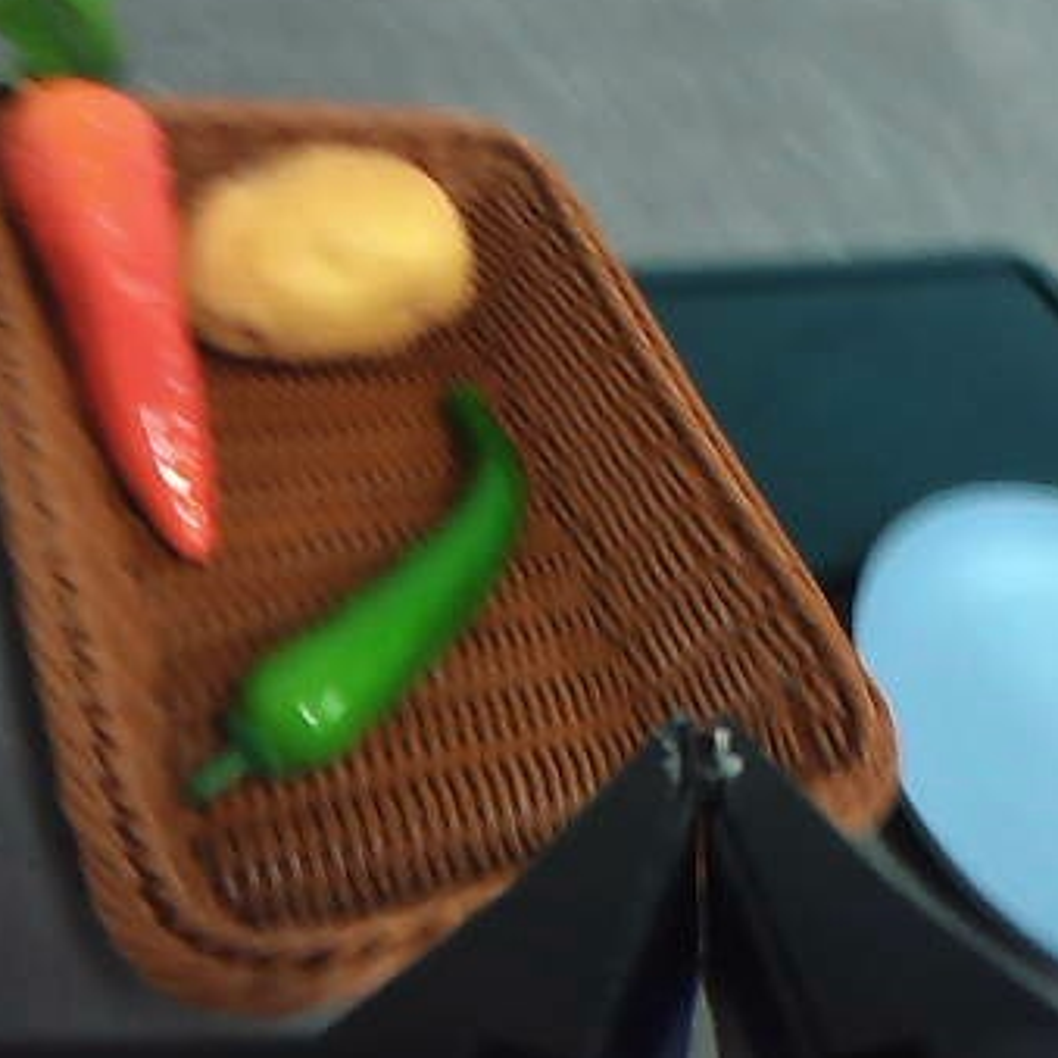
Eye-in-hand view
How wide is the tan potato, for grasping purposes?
0.084 m
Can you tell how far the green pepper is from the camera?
0.365 m
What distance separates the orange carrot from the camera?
0.387 m
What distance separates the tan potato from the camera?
0.420 m
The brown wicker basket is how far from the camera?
0.422 m
